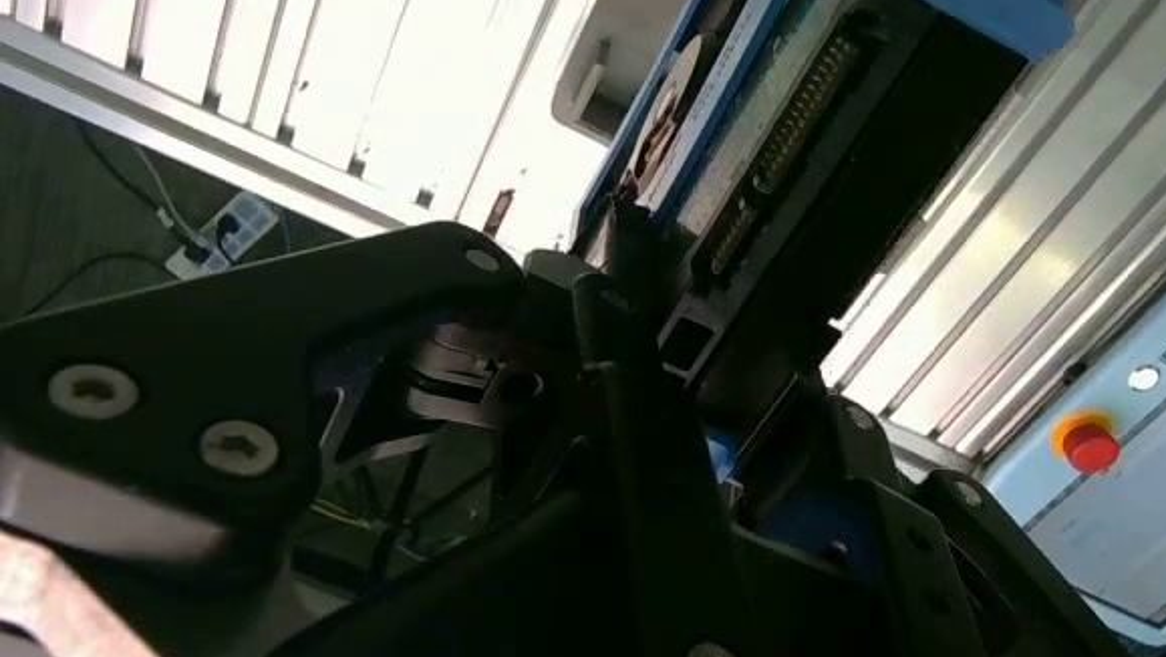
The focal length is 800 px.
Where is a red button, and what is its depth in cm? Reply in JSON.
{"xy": [1090, 444], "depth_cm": 47.0}
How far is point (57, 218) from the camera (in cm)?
137.5
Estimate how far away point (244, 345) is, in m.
0.078
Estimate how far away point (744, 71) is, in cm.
14.0
